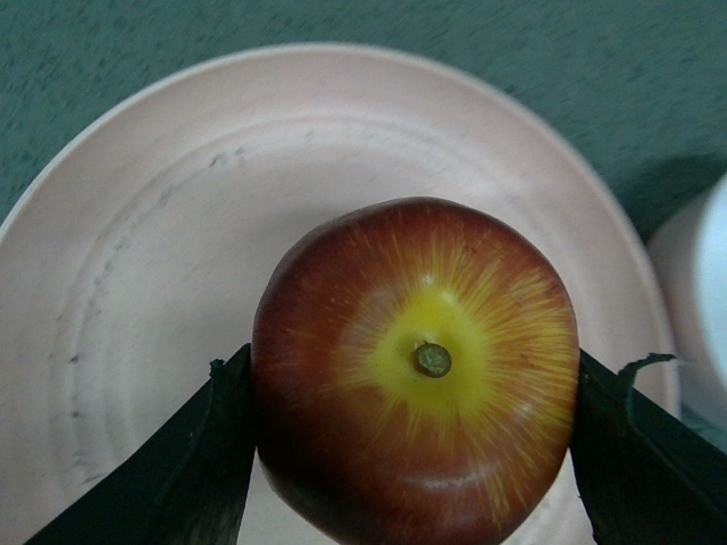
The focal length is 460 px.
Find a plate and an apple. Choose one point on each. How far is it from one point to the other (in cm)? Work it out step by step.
Plate: at (142, 244), depth ~ 15.9 cm
Apple: at (415, 363), depth ~ 8.0 cm
Gap in the image plane ~ 9.1 cm
Depth gap = 15.9 - 8.0 = 7.9 cm
Straight-line distance = sqrt(gap in the image plane**2 + depth gap**2) = sqrt(9.1**2 + 7.9**2) = 12.1 cm
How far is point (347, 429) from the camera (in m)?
0.077
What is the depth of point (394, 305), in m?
0.082
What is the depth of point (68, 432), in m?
0.145
